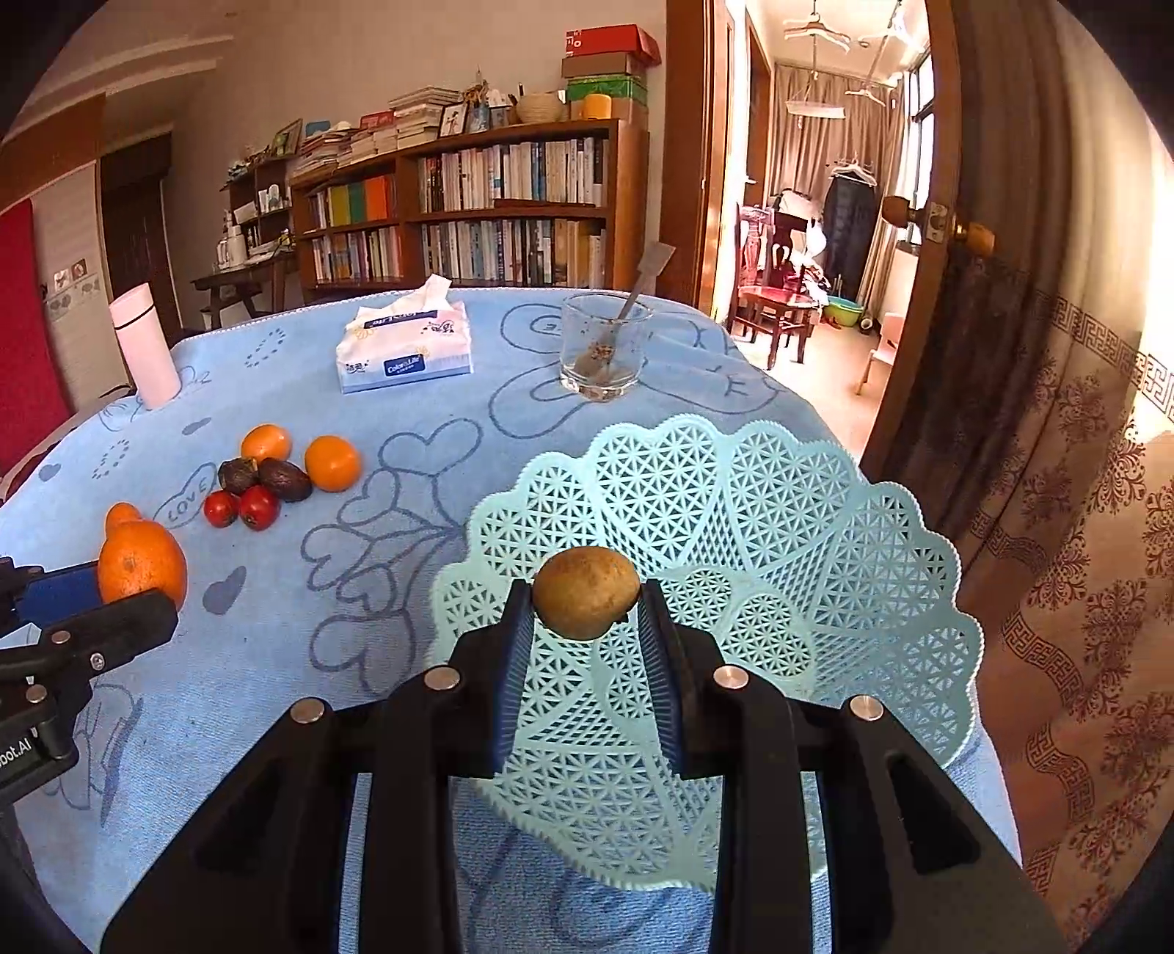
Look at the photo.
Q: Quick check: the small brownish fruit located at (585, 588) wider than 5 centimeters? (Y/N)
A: N
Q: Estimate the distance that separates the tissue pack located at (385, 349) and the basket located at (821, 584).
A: Around 37.5 centimeters, point to point.
